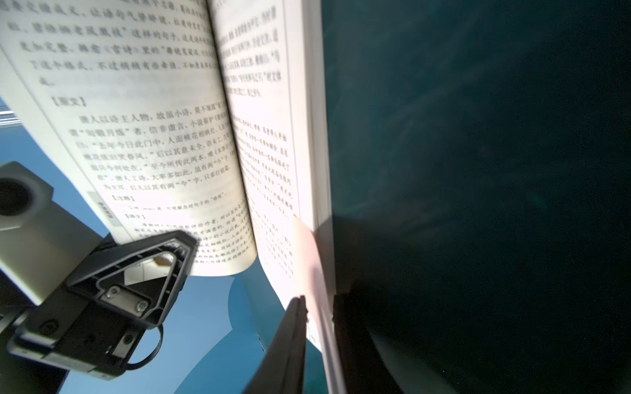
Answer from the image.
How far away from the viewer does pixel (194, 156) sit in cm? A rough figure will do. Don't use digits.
Thirteen centimetres.

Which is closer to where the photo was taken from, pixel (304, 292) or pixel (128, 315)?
Pixel (304, 292).

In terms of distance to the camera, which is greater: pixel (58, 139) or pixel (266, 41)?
Pixel (58, 139).

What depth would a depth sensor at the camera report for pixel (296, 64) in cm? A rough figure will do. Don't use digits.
Seven centimetres.

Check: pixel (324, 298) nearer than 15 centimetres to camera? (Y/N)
Y.

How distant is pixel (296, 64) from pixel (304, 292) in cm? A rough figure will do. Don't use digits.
Nine centimetres.

